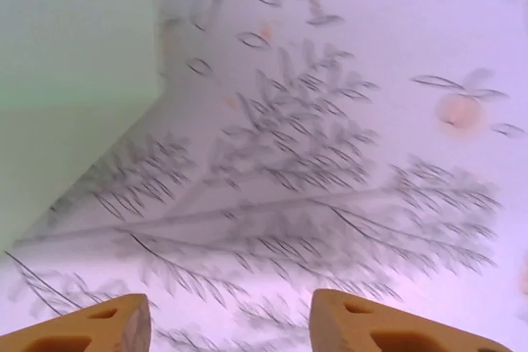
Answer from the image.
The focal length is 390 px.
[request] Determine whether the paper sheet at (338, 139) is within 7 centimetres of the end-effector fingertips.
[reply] yes
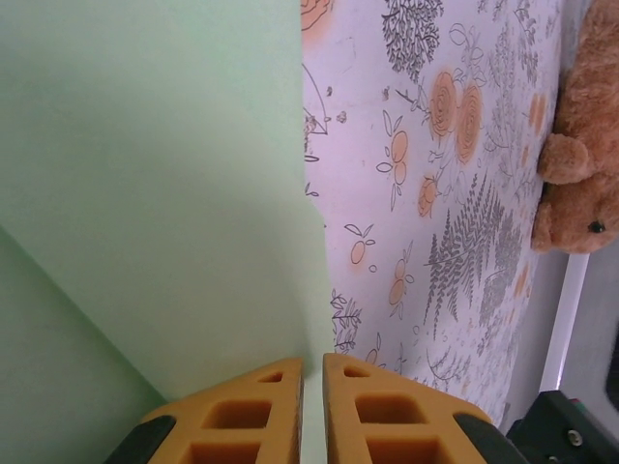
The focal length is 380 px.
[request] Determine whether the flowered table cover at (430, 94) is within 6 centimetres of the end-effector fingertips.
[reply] no
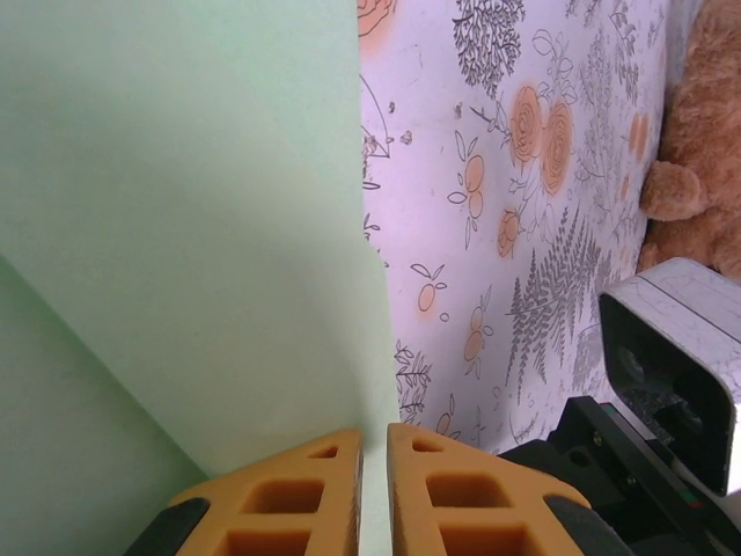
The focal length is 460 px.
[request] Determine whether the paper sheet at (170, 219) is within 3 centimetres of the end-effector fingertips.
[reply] no
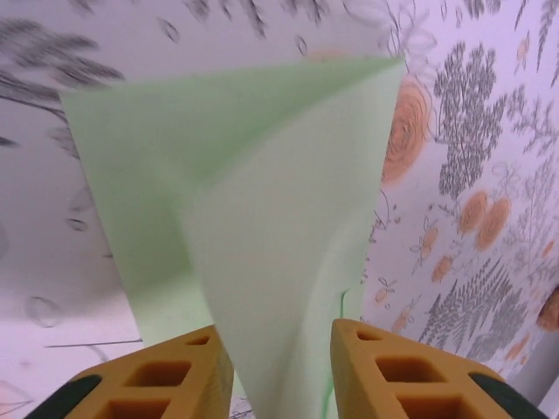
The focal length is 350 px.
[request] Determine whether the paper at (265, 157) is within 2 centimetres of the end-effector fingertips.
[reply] no
